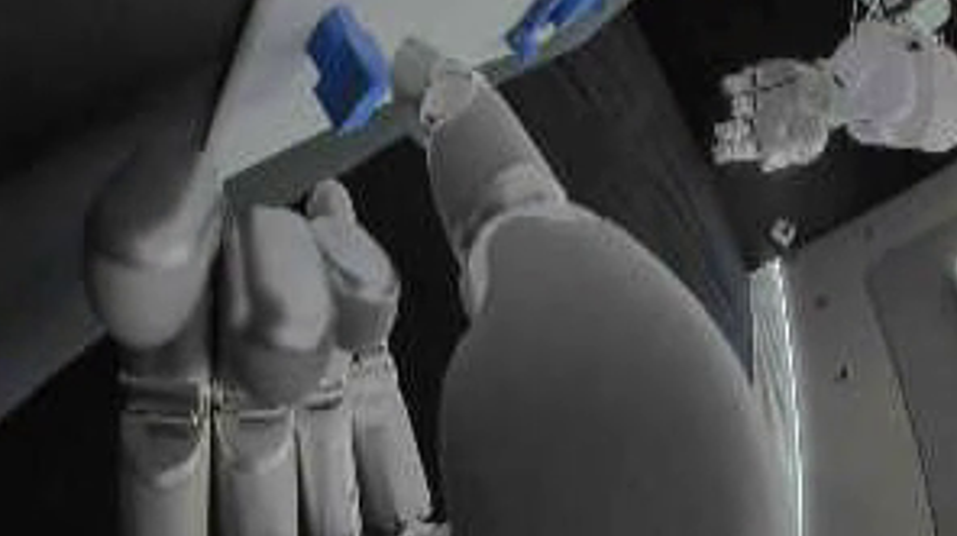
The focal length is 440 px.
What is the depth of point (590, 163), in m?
1.360
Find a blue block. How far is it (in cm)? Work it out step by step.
Position in the image: (350, 69)
Edges: (317, 82), (381, 50)
Apparent span = √((381 − 317)² + (82 − 50)²) = 72 px
Real span ≈ 2.0 cm
Depth = focal length × real span / apparent span = 440 × 2.0 / 72 = 12.2 cm
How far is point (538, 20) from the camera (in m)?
0.268
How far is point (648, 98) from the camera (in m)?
1.982
